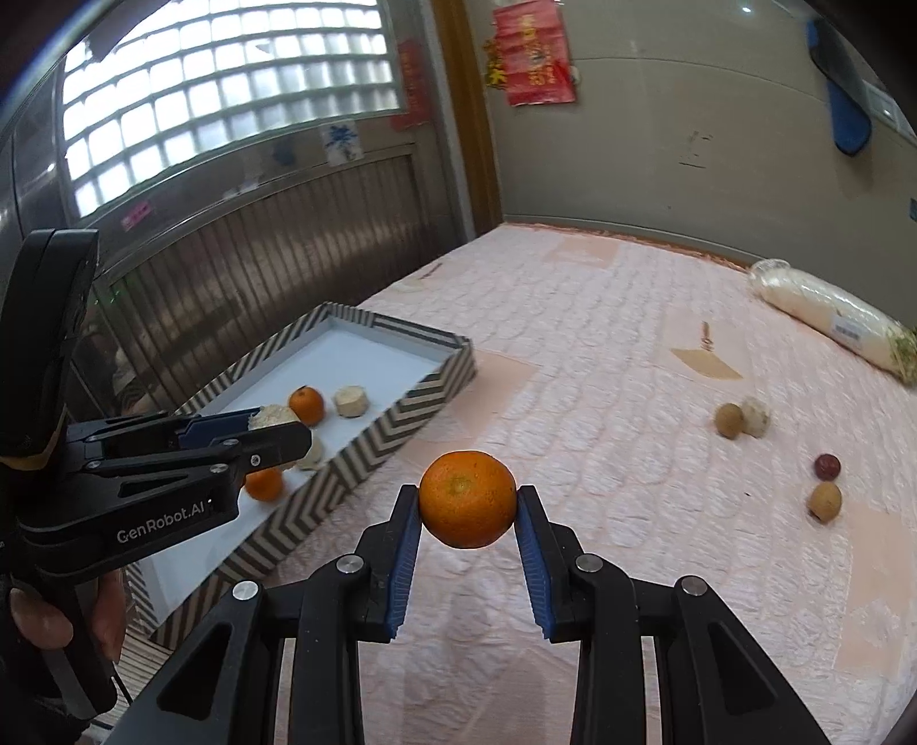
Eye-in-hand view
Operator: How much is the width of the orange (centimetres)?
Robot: 3.2 centimeters
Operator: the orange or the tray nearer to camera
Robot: the orange
